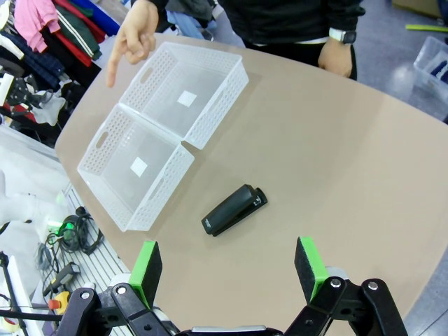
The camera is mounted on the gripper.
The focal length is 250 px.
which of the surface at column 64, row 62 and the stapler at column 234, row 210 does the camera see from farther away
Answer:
The surface at column 64, row 62.
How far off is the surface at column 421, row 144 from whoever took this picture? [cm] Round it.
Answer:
About 35 centimeters.
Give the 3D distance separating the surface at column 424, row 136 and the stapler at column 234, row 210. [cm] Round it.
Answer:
About 37 centimeters.
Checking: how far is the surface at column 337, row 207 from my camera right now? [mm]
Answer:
About 386 millimeters.
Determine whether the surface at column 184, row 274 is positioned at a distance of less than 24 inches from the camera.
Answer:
Yep.
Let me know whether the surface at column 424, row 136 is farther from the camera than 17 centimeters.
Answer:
Yep.
